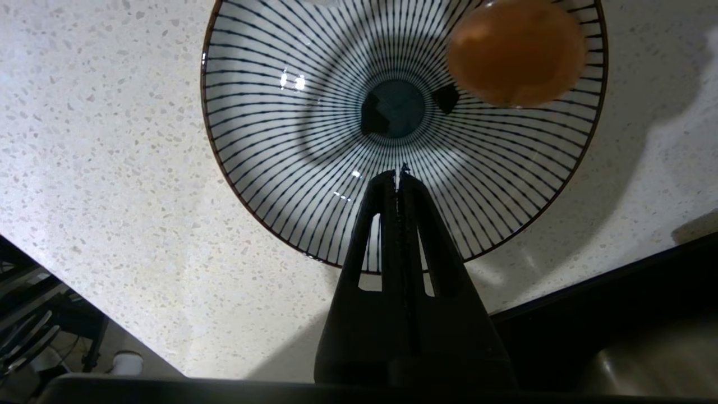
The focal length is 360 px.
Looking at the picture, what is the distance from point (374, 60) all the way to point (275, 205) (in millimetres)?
93

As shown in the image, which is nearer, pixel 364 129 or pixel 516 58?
pixel 516 58

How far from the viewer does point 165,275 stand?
0.836 ft

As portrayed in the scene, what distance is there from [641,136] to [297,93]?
0.19 m

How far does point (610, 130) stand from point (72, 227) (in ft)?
1.10

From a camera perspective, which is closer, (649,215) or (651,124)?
(651,124)

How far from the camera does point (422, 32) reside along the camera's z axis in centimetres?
17.2

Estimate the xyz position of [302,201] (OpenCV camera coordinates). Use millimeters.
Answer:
(-34, -2, 206)

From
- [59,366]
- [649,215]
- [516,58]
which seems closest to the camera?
[516,58]

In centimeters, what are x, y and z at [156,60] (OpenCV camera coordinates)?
(-10.3, -7.2, 18.0)

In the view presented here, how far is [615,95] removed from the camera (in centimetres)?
19.2

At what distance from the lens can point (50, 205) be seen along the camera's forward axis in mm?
226

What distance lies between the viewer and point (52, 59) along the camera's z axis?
0.583ft

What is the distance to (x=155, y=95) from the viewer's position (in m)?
0.19

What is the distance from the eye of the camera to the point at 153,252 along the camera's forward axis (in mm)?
244

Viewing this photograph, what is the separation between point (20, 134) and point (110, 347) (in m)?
1.65

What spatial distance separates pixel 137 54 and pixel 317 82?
91 millimetres

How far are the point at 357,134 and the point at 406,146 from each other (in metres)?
0.03

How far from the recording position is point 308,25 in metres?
0.17

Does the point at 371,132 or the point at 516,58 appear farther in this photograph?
the point at 371,132

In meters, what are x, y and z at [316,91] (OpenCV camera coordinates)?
(-0.023, -0.057, 0.183)

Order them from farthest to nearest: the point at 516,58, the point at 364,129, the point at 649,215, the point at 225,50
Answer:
the point at 649,215
the point at 364,129
the point at 225,50
the point at 516,58

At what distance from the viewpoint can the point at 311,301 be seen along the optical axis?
26.4 centimetres
